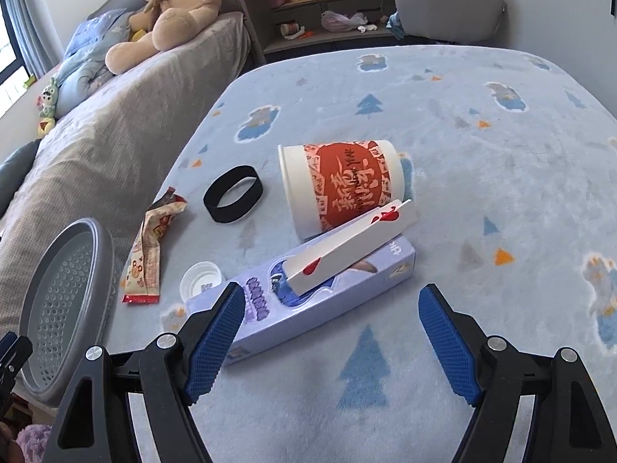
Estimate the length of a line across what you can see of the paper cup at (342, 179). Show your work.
Actual size ≈ 8.0 cm
Opposite edges: (285, 194), (400, 165)
Size in the image = √((400 - 285)² + (194 - 165)²) = 119 px
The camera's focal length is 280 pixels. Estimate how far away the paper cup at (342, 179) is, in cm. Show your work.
Depth = focal length · actual size / size in the image = 280 · 8.0 / 119 = 18.8 cm
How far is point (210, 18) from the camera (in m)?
1.031
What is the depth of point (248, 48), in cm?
127.7
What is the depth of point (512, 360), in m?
0.061
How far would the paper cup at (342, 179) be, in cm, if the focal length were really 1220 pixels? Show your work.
Depth = focal length · actual size / size in the image = 1220 · 8.0 / 119 = 82.0 cm
